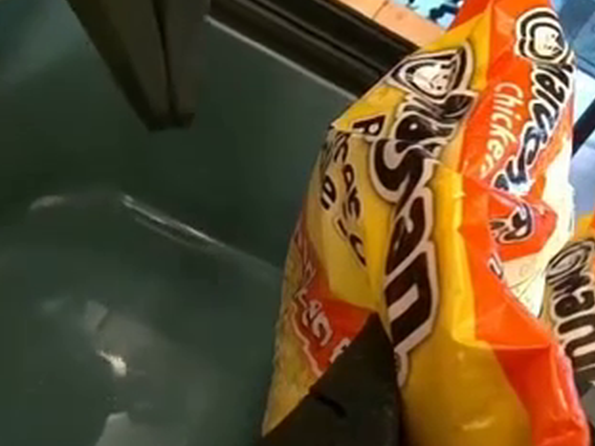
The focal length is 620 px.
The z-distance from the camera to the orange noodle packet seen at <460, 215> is 0.08 meters.
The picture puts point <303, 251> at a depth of 0.13 meters.
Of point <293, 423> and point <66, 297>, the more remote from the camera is point <66, 297>.
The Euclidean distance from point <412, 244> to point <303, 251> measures 0.05 meters.
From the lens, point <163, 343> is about 0.21 meters away.
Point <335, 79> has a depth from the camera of 0.37 meters.
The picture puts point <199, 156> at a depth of 0.23 meters.
